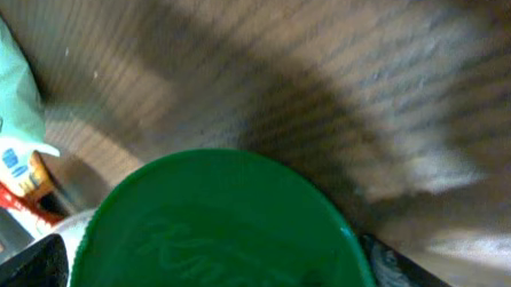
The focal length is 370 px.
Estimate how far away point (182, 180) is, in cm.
8.6
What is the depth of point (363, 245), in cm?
8.6
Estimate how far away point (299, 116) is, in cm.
8.6
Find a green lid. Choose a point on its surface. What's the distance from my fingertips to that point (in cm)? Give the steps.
Where the fingertips would meet: pixel (206, 268), depth ~ 9.5 cm
Green lid: pixel (219, 257), depth ~ 7.8 cm
Forward = object depth - fingertip depth = 7.8 - 9.5 = -1.7 cm
Right of the fingertips ~ 0.3 cm
Down from the fingertips ~ -0.8 cm
Straight-line distance = sqrt(forward**2 + right**2 + down**2) = sqrt((-1.7)**2 + 0.3**2 + (-0.8)**2) = 1.9 cm
